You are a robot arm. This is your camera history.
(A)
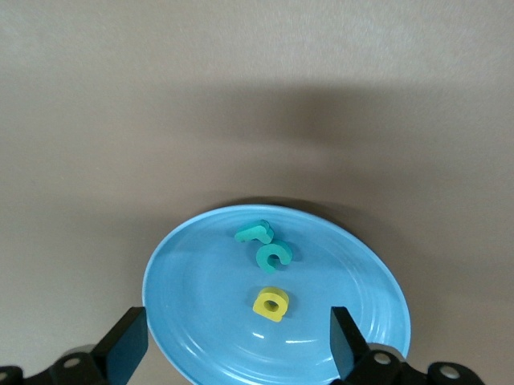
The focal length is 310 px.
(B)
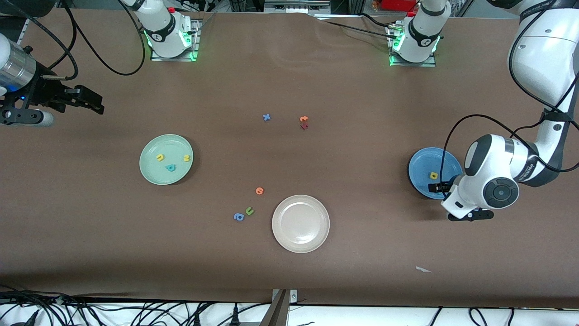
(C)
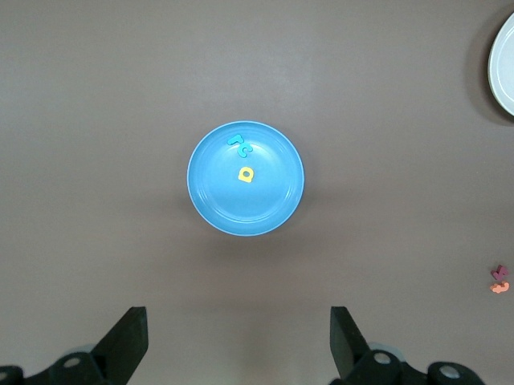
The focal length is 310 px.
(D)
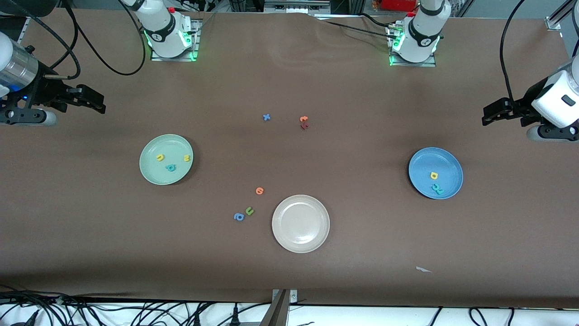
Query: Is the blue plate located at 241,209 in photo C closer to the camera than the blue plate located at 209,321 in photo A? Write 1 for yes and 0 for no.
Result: 0
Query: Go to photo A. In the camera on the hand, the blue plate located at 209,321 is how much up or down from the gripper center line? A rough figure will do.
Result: 0.05 meters down.
